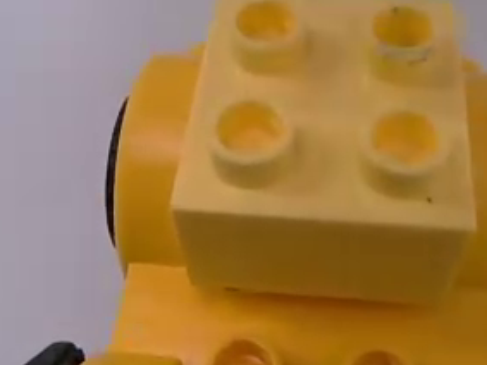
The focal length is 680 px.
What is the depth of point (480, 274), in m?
0.090
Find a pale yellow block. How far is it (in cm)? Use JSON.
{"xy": [322, 245], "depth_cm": 7.7}
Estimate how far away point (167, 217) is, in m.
0.091
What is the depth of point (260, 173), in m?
0.074
